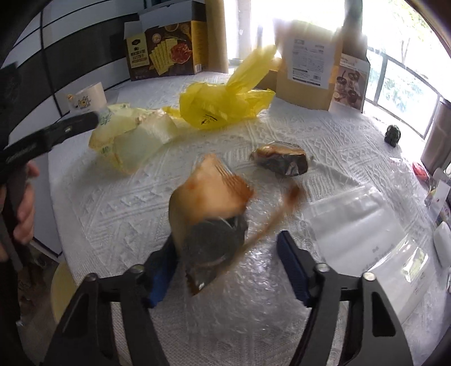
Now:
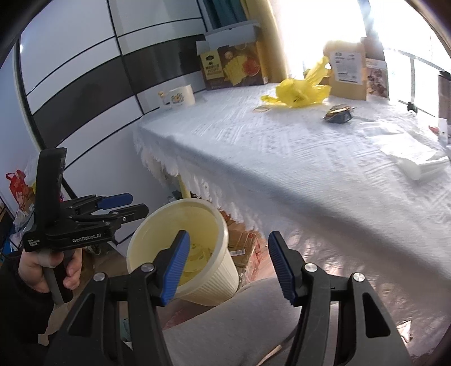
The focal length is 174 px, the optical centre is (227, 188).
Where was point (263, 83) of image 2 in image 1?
[194, 72]
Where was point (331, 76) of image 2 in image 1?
[282, 72]
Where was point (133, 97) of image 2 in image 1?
[50, 98]
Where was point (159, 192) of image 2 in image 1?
hidden
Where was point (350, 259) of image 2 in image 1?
out of view
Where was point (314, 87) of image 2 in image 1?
[242, 96]
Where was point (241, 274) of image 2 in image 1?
hidden
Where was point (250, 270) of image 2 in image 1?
hidden
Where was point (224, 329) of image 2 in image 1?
out of view
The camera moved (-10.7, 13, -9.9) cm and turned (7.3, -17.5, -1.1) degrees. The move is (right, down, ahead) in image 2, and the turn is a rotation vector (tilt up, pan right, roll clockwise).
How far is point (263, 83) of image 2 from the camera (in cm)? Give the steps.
In image 1: (194, 72)
Lens distortion: too large to triangulate
Depth ~ 65.5 cm
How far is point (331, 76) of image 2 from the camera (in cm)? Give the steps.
In image 1: (282, 72)
Lens distortion: too large to triangulate
Depth ~ 35.7 cm
